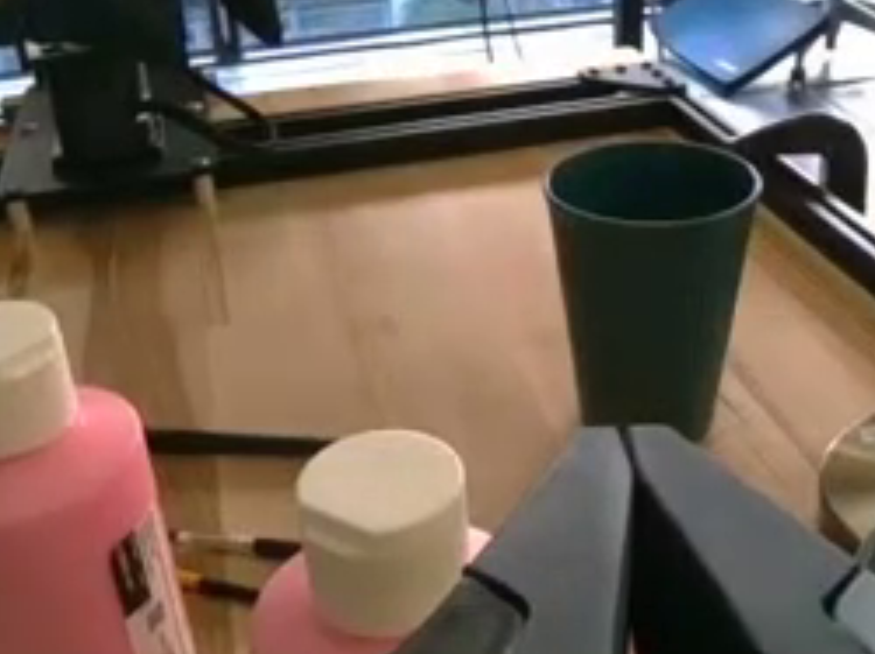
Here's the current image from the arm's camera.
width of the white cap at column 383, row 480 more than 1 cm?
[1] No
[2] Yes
[2] Yes
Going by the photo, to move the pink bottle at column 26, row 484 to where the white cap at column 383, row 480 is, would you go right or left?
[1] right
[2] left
[1] right
